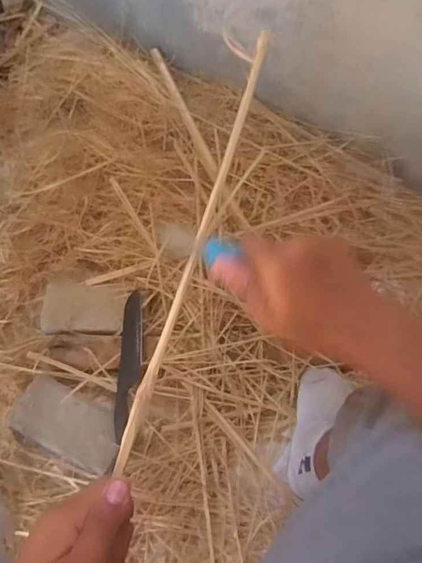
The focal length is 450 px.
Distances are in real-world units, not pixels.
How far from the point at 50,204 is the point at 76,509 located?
2.696 feet

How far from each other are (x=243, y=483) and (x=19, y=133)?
3.479 ft

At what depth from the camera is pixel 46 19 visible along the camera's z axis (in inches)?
56.50

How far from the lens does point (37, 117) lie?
1.227 m

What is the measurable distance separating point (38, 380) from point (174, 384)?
247 millimetres

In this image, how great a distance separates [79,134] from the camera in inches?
43.26

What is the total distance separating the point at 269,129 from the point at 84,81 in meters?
0.484

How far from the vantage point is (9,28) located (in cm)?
146.3

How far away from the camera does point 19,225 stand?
990 millimetres

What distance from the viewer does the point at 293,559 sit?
400 millimetres

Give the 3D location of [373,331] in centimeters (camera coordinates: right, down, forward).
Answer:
(13.1, 4.0, 35.9)

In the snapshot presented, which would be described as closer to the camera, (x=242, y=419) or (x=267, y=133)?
(x=242, y=419)

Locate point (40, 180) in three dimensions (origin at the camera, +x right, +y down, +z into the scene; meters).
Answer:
(-0.400, -0.236, 1.074)

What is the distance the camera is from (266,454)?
0.771m

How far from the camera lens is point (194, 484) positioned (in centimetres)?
72.9

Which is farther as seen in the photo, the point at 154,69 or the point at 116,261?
the point at 154,69

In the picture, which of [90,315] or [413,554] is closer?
[413,554]

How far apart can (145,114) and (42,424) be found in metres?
0.774

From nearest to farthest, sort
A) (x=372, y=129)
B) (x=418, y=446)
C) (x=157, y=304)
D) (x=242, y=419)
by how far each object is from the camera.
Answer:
1. (x=418, y=446)
2. (x=242, y=419)
3. (x=157, y=304)
4. (x=372, y=129)

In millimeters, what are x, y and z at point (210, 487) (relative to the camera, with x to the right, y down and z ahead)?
(0, 346, 734)

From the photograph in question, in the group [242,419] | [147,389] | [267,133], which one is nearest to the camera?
[147,389]

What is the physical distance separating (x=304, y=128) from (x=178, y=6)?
16.64 inches

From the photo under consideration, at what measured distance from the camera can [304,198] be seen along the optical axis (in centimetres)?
100.9
